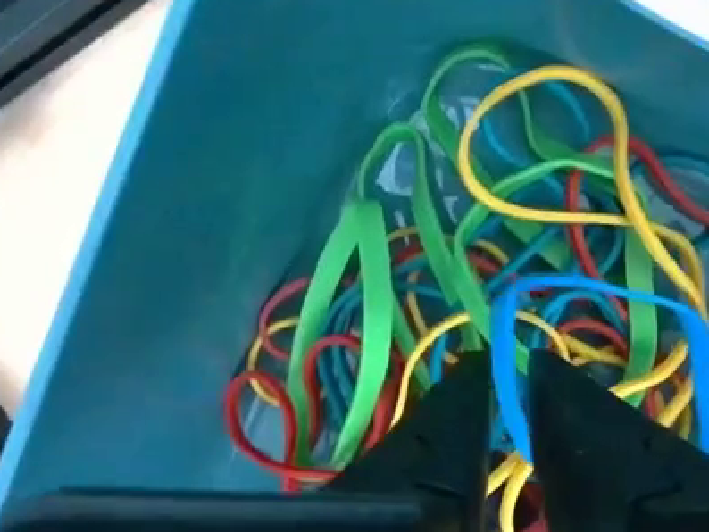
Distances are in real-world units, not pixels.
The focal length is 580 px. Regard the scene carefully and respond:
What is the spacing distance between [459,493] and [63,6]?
151 mm

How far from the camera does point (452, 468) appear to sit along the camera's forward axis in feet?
0.203

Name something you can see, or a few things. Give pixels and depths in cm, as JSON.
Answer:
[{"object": "bin", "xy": [538, 322], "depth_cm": 13.3}]

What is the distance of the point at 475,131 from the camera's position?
0.453 ft

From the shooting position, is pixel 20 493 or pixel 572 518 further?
pixel 20 493

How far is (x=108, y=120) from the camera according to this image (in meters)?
0.170

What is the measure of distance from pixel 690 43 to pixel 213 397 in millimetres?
133

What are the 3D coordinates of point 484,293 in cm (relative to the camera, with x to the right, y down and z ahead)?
(3.1, 0.6, 13.3)

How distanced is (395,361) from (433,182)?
0.046m

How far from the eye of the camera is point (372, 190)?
14.8cm

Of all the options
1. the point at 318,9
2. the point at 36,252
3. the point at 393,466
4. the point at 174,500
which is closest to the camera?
the point at 174,500

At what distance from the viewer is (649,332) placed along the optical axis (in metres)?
0.130

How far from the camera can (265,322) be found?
15.4 cm

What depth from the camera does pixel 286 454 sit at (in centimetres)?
15.8

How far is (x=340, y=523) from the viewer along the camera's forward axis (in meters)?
0.035

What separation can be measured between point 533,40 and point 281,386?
106 mm

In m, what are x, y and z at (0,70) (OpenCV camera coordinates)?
(-0.088, -0.049, 0.159)

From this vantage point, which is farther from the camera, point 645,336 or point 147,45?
point 147,45
